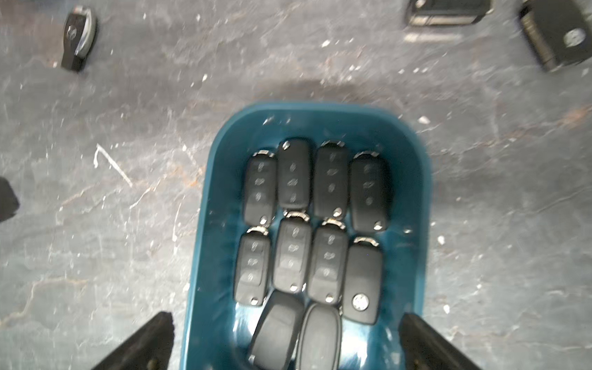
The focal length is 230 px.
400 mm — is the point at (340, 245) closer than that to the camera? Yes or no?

yes

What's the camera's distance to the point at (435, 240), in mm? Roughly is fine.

218 mm

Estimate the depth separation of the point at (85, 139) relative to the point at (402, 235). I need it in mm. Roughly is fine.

94 mm

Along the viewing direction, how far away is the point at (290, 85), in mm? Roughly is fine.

249 mm

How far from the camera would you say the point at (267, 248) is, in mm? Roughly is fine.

222 mm

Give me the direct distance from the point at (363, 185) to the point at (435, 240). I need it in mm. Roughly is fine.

83 mm

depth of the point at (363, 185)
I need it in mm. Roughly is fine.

212 mm

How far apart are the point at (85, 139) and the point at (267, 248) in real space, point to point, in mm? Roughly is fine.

262 mm

